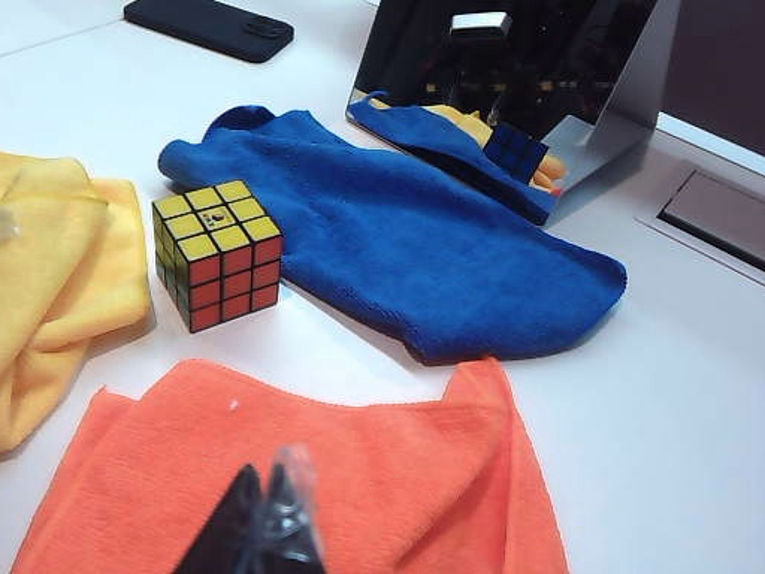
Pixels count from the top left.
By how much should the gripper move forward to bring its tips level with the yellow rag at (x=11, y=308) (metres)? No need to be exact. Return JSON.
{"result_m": 0.20}
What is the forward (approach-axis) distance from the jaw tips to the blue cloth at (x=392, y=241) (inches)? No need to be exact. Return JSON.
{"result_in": 13}
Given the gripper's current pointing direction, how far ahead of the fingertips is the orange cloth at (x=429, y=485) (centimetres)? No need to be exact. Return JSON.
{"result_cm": 13}
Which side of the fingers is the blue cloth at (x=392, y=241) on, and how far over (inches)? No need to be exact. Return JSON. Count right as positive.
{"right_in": 2}
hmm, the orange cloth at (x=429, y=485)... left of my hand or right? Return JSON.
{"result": "right"}
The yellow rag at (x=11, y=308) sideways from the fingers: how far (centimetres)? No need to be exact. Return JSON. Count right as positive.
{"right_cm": -15}
